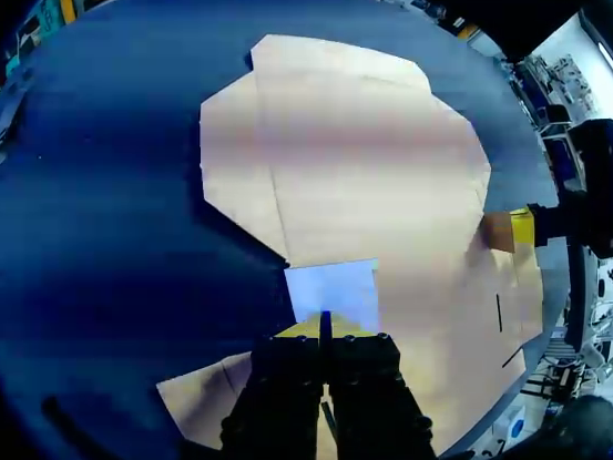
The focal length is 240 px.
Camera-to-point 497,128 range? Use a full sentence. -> The estimated depth of point 497,128 from the camera is 9.4 inches.
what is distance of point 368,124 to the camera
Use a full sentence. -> Point 368,124 lies at roughly 5.9 inches from the camera.
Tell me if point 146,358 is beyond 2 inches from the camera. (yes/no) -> Yes
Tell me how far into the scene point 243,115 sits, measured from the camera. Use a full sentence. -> Seen from the camera, point 243,115 lies at a depth of 4.9 inches.
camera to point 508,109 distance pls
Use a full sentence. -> The estimated depth of point 508,109 from the camera is 11.5 inches.
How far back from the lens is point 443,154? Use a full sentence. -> In camera coordinates, point 443,154 has a depth of 6.7 inches.
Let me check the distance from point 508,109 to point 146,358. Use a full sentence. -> Point 146,358 lies at a distance from point 508,109 of about 24.2 inches.
